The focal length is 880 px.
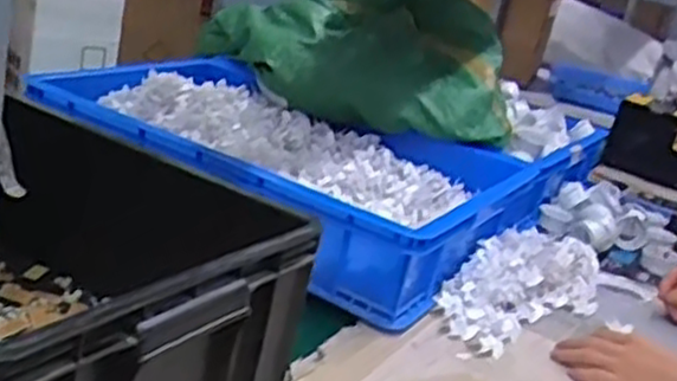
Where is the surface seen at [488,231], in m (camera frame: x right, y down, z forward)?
(0.199, 0.054, 1.181)

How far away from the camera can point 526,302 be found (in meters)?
1.100

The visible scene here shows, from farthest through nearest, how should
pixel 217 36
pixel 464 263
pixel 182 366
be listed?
pixel 217 36, pixel 464 263, pixel 182 366

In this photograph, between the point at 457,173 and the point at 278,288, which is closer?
the point at 278,288

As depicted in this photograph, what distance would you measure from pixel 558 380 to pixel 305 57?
0.593m

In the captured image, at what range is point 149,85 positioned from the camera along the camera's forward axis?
4.041ft

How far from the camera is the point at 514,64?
107.11 inches

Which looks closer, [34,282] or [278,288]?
[278,288]

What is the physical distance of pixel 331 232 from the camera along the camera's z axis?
3.193 feet

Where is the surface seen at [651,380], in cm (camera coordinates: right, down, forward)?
(32.5, 19.7, 93.6)

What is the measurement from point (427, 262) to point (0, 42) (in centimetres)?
70.7

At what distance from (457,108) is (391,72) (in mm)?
148

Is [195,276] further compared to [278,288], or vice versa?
[278,288]

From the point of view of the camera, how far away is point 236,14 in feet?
5.157

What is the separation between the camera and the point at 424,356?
0.944 meters

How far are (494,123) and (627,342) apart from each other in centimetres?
46.7

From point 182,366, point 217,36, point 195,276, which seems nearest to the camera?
point 195,276

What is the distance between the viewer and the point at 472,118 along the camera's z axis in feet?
4.272

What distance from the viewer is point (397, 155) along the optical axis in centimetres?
134.7

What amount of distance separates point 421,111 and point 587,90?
1600mm

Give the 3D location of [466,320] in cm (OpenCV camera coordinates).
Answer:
(14.6, 14.8, 101.6)

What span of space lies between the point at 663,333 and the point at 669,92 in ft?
5.666

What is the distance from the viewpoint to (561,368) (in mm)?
979
